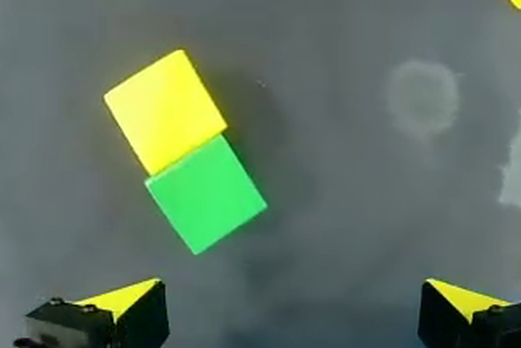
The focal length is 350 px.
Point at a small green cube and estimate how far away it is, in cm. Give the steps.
Position in the image: (204, 191)
Opposite edges: (169, 219), (243, 169)
Apparent size = √((243 − 169)² + (219 − 169)²) = 89 px
Physical size ≈ 2.8 cm
Distance = focal length × physical size ÷ apparent size = 350 × 2.8 ÷ 89 = 11.0 cm
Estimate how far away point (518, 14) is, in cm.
19.0
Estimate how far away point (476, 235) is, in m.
0.183
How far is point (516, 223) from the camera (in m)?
0.195
